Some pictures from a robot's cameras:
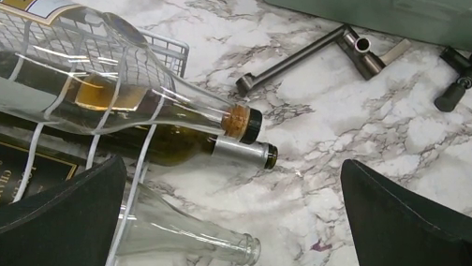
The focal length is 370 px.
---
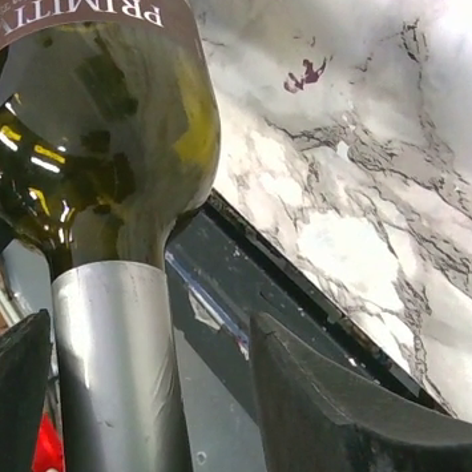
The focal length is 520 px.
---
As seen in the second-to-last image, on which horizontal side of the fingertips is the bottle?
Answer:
left
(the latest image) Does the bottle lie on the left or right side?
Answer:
left
